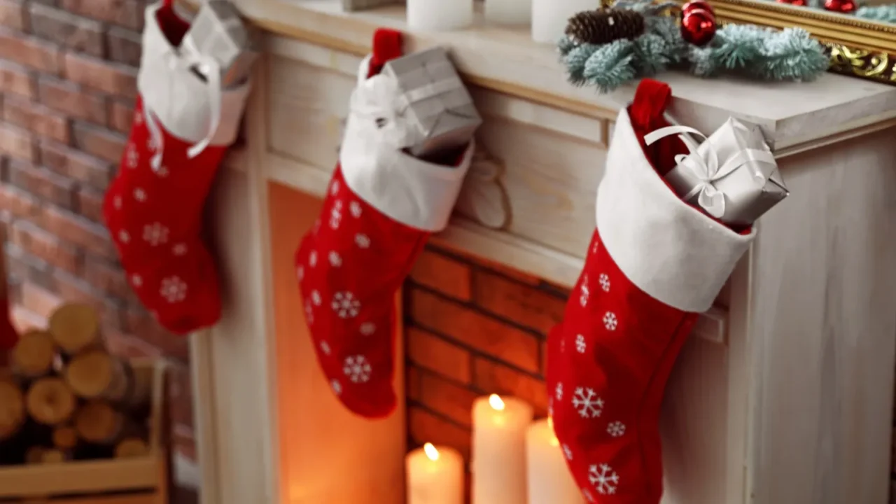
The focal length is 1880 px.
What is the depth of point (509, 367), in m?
2.324
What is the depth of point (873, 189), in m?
1.766
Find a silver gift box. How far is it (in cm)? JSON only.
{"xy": [738, 180], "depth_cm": 162.0}
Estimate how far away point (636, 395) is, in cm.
176.1
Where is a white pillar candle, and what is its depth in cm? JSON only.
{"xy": [499, 450], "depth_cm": 224.3}
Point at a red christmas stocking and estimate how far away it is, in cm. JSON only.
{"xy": [370, 242], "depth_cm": 198.4}
